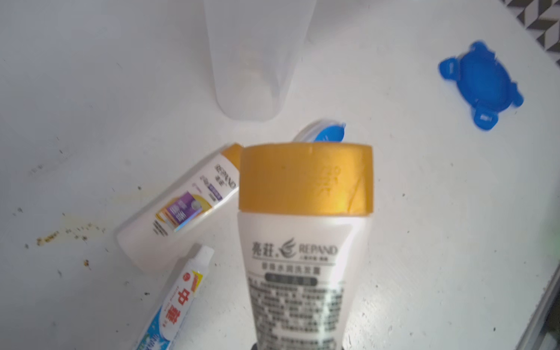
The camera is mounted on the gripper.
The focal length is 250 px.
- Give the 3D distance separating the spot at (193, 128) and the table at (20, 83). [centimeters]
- around 14.3 centimetres
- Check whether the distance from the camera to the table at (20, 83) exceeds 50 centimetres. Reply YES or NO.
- NO
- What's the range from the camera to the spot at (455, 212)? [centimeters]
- around 27.5 centimetres
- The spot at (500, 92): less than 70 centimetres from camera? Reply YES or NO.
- YES
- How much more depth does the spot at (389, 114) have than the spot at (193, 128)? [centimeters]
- around 5.4 centimetres
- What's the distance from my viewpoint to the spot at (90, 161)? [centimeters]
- around 21.8 centimetres
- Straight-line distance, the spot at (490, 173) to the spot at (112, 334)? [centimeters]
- around 41.7 centimetres
